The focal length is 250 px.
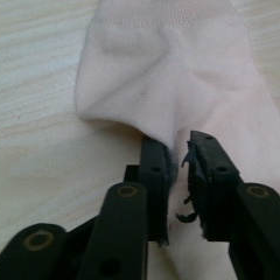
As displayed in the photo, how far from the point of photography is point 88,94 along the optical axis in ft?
0.418

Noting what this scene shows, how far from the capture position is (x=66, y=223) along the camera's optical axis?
12.5 centimetres

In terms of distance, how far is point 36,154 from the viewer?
0.127m

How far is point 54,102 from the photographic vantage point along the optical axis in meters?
0.128

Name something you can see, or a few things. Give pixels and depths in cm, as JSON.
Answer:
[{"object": "pale pink sock", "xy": [182, 75], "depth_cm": 10.2}]

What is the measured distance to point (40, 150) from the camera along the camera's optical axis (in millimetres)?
127

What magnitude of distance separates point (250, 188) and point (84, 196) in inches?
3.18

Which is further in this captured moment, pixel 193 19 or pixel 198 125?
pixel 193 19

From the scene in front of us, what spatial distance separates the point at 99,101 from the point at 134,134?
2.4cm

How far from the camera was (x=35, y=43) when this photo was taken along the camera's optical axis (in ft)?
0.426

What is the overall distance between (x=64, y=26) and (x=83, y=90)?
0.035 meters

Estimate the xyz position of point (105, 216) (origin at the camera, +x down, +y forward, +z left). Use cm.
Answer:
(1.9, 6.3, 0.8)

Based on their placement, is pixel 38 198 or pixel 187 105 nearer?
pixel 187 105

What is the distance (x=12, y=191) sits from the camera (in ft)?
0.412

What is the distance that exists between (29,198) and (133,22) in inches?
4.01

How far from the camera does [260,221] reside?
60 millimetres

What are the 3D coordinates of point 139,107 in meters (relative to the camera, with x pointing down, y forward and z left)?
(-0.012, 0.095, 0.000)
